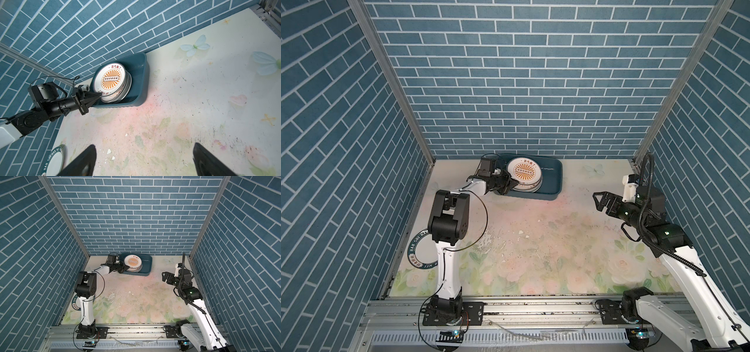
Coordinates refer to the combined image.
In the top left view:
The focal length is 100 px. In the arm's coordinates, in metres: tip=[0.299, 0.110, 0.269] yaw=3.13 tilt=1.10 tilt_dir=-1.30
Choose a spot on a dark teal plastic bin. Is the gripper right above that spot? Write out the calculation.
Dark teal plastic bin: pixel (143, 85)
Going straight down, the gripper lands at: (184, 154)
Error right in the image ≈ -0.092 m
Error up in the image ≈ 0.213 m
Image right, in the arm's axes = (cos(yaw), sin(yaw)) = (cos(3.13), sin(3.13)) = (-1.000, 0.012)
Image up, in the arm's axes = (-sin(yaw), cos(yaw)) = (-0.012, -1.000)
Move = error right × image right + error up × image up = -0.092 × (-1.000, 0.012) + 0.213 × (-0.012, -1.000) = (0.089, -0.214) m
Goal = tip + move = (0.299, 0.110) + (0.089, -0.214) = (0.388, -0.104) m
Distance to move = √(0.089² + (-0.214)²) = 0.232 m
Lined up (within 0.02 m)? 0.232 ≥ 0.02, so no
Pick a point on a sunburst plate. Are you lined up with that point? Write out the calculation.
Sunburst plate: pixel (110, 80)
Going straight down, the gripper lands at: (184, 154)
Error right in the image ≈ -0.276 m
Error up in the image ≈ 0.305 m
Image right, in the arm's axes = (cos(yaw), sin(yaw)) = (cos(3.13), sin(3.13)) = (-1.000, 0.012)
Image up, in the arm's axes = (-sin(yaw), cos(yaw)) = (-0.012, -1.000)
Move = error right × image right + error up × image up = -0.276 × (-1.000, 0.012) + 0.305 × (-0.012, -1.000) = (0.272, -0.308) m
Goal = tip + move = (0.299, 0.110) + (0.272, -0.308) = (0.571, -0.198) m
Distance to move = √(0.272² + (-0.308)²) = 0.411 m
Lined up (within 0.02 m)? 0.411 ≥ 0.02, so no
